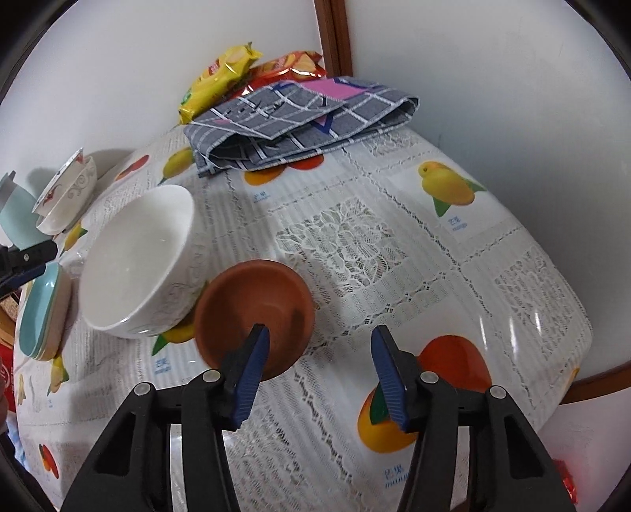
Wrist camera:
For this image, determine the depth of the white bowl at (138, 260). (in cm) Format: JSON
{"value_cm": 17.0}
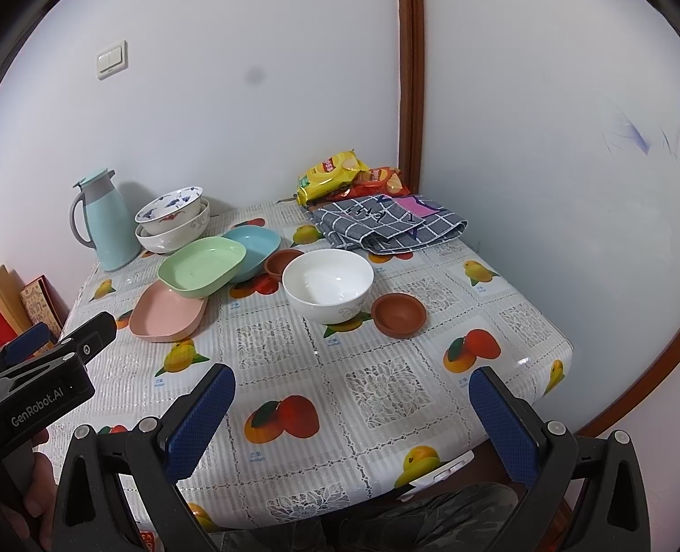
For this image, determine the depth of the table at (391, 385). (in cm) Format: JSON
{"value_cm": 29.3}
